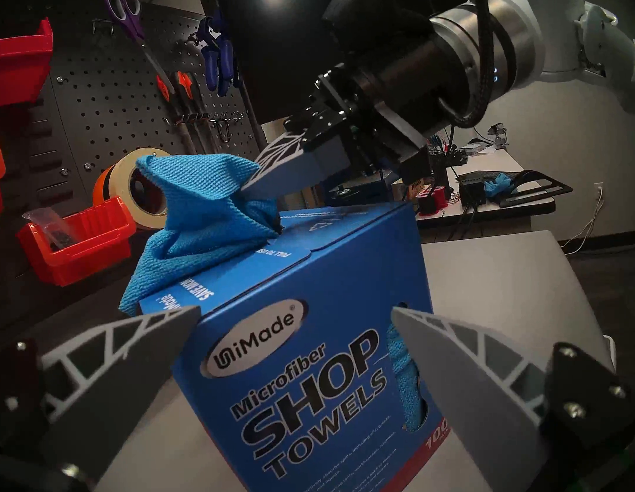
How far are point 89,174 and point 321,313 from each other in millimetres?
457

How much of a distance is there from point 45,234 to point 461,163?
1.813 metres

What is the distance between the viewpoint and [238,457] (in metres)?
0.130

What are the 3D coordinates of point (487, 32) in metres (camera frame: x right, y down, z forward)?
(0.090, -0.110, 0.127)

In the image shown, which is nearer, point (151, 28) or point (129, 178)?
point (129, 178)

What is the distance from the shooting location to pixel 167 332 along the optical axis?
3.37 inches

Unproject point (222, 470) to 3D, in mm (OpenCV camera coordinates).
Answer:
(-103, 254, 285)

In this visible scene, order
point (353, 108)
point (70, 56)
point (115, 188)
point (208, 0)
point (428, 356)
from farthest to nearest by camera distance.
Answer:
point (208, 0)
point (70, 56)
point (115, 188)
point (353, 108)
point (428, 356)

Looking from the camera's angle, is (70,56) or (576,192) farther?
(576,192)

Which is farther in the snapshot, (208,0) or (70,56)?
(208,0)

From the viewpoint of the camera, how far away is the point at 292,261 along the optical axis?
152 millimetres

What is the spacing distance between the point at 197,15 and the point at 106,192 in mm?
553

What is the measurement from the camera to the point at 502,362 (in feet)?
0.230

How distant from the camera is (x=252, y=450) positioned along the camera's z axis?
0.134m

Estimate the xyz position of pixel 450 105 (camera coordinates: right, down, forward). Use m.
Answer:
(0.084, -0.087, 0.170)

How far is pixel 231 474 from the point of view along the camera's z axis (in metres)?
0.279

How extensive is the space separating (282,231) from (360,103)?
10.7cm

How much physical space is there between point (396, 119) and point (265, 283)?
11.0 centimetres

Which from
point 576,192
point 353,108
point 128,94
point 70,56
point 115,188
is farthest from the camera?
point 576,192

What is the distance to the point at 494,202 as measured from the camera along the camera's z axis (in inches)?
32.74

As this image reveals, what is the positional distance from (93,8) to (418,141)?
0.644m

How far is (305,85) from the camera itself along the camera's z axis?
1.696ft

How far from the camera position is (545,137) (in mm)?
1789
